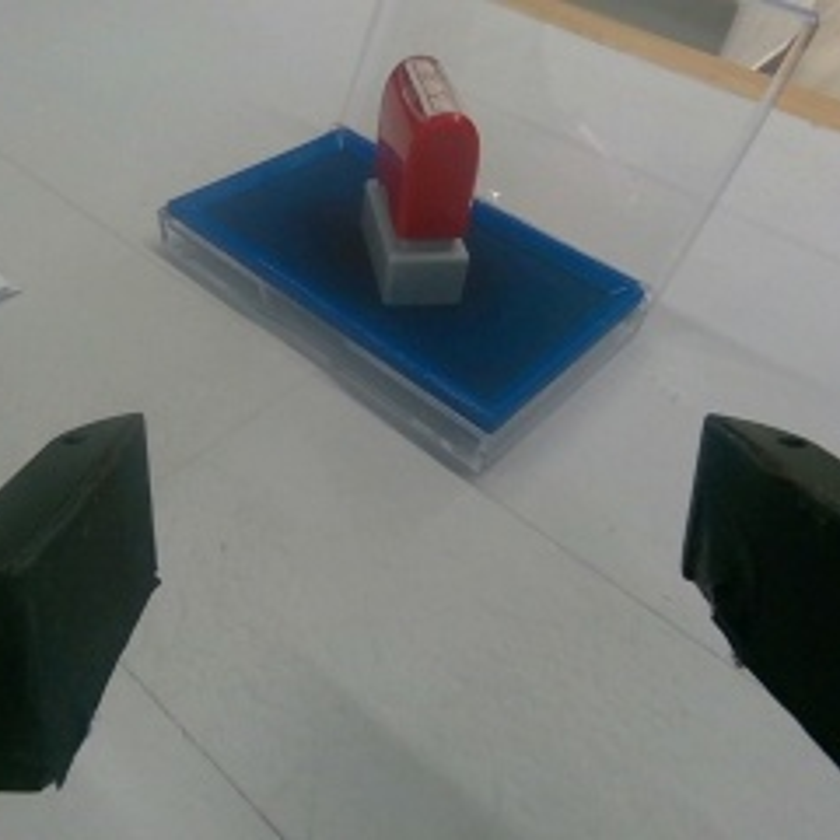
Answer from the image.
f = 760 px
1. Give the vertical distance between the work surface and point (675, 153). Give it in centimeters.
roughly 1.9cm
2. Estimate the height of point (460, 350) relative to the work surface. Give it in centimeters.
roughly 1.6cm
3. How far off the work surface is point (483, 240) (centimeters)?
roughly 1.6cm
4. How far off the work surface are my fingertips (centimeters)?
roughly 7.1cm
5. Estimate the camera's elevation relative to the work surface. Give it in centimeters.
roughly 15.7cm
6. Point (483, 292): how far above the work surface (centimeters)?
roughly 1.6cm
